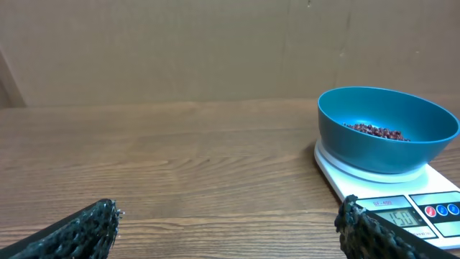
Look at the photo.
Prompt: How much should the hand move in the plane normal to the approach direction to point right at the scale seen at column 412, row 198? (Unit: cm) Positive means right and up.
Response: [23, -13]

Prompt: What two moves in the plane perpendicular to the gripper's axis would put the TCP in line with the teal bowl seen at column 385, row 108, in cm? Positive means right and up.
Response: [26, -6]

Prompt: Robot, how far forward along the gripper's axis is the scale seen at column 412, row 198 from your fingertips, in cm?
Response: 15

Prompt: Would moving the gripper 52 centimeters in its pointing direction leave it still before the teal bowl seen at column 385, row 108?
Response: no

